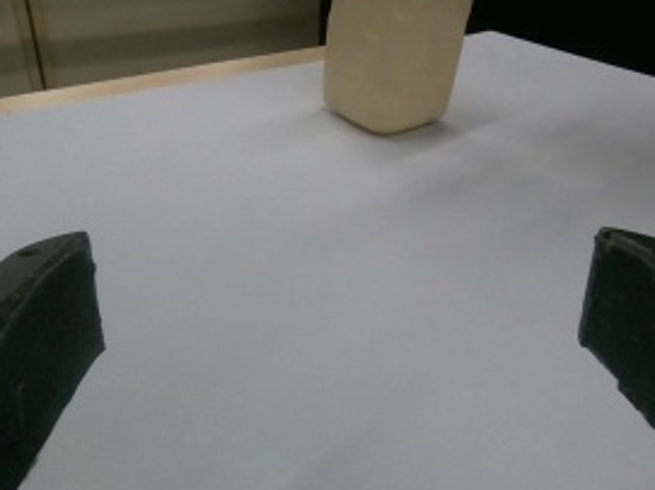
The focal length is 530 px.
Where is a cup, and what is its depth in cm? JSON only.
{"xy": [400, 10], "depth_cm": 34.0}
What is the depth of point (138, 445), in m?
0.17
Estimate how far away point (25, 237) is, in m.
0.27
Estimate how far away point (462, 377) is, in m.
0.21
